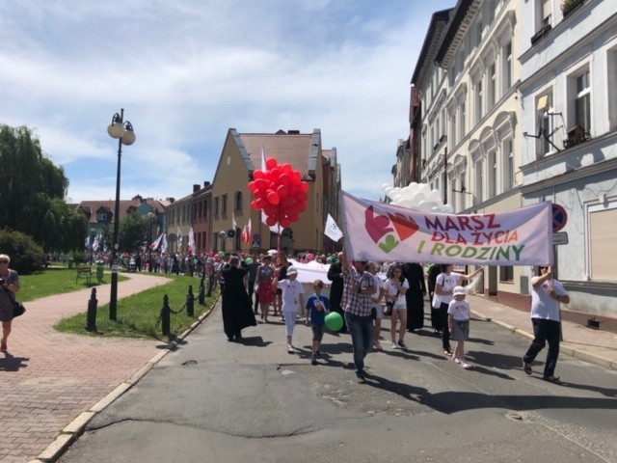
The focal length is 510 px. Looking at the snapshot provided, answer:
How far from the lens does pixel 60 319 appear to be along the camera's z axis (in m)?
13.0

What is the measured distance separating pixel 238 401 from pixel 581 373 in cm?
567

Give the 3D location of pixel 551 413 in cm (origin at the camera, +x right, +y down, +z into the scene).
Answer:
(278, 208, 578)

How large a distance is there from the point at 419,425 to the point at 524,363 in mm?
3404

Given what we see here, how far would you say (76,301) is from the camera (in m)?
17.6

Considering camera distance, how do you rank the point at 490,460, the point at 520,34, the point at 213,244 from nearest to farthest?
the point at 490,460
the point at 520,34
the point at 213,244

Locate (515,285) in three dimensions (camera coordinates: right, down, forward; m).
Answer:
(7.30, 1.89, 17.84)

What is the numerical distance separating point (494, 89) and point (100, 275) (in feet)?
72.0

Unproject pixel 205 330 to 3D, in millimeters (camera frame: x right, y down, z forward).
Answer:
(-2552, 2456, 12555)

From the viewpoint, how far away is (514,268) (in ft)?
59.7

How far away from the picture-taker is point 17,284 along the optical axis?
8734 millimetres

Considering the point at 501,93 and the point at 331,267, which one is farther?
the point at 501,93

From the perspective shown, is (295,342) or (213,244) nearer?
(295,342)

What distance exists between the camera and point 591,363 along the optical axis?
925cm

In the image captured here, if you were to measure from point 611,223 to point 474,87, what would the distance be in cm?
1304

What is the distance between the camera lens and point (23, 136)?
37.0 metres

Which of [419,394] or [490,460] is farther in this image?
[419,394]

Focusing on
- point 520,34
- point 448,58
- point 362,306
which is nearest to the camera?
point 362,306

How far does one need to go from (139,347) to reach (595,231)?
11355 mm

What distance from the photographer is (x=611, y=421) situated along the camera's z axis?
217 inches

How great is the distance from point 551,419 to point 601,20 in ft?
37.1

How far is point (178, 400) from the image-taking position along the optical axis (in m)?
6.30

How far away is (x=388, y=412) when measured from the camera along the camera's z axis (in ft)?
19.0
